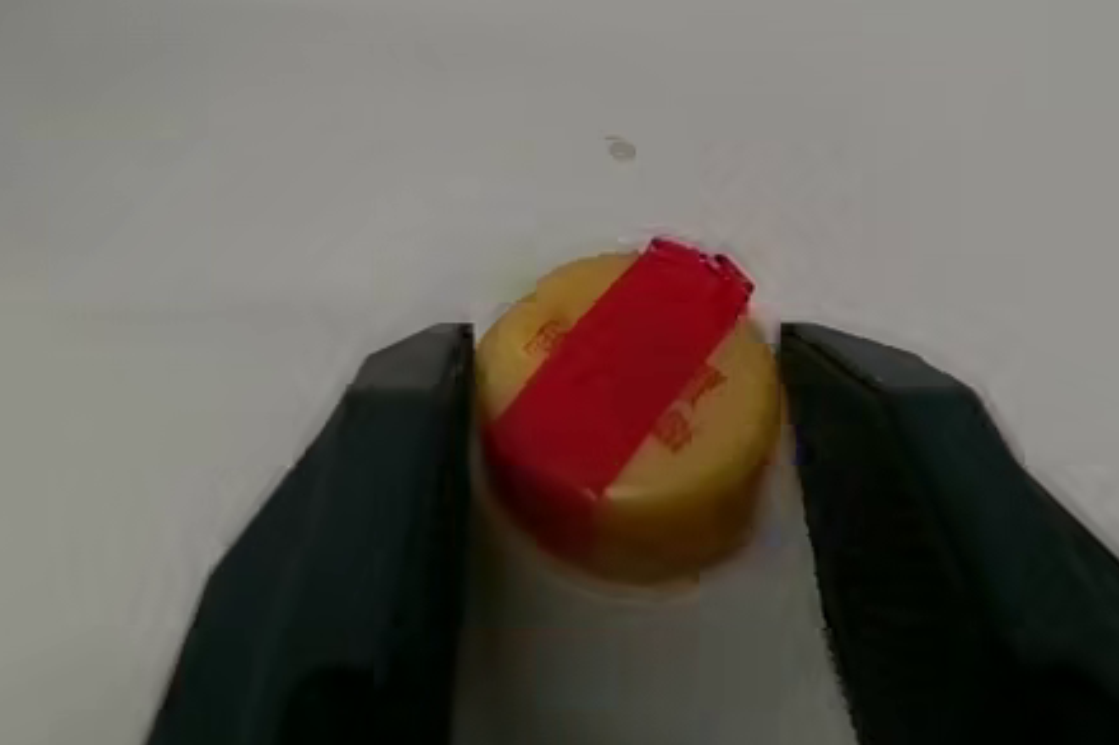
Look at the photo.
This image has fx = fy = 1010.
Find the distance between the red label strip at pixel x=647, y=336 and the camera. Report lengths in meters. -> The red label strip at pixel x=647, y=336 appears at a camera distance of 0.092 metres.
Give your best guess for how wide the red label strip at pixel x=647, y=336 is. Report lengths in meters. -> The real-world width of the red label strip at pixel x=647, y=336 is close to 0.011 metres.
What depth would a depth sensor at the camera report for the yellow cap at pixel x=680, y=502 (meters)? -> The yellow cap at pixel x=680, y=502 is at a depth of 0.084 metres.
